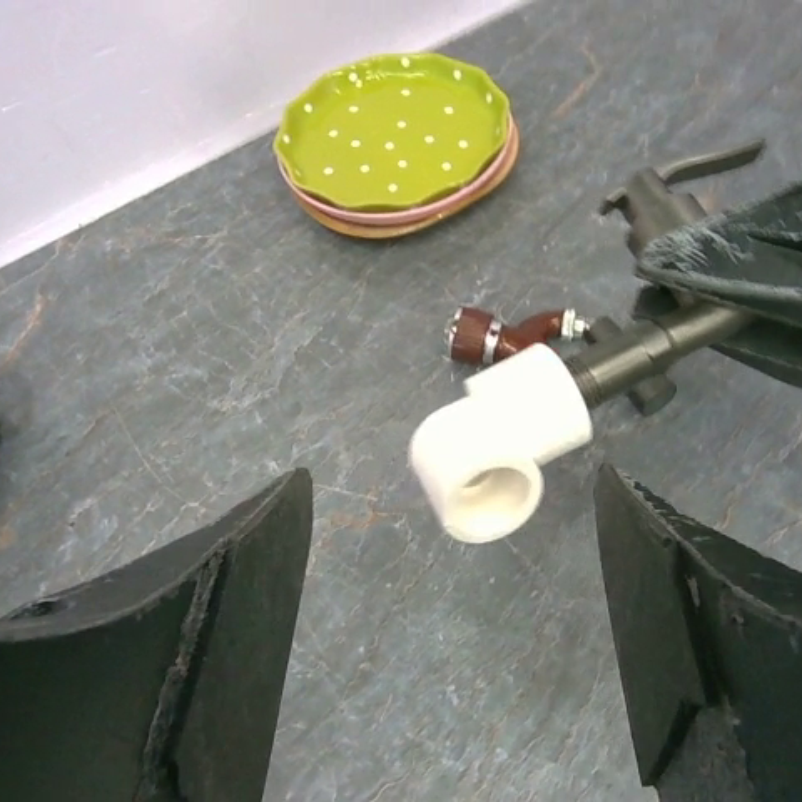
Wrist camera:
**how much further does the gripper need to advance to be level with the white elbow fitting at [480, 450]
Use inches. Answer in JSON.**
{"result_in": 1.2}

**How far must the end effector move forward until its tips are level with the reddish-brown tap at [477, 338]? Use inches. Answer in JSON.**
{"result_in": 9.2}

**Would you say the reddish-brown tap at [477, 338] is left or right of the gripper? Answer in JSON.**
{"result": "right"}

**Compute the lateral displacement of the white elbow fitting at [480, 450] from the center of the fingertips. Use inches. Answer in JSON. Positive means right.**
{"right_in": 0.3}

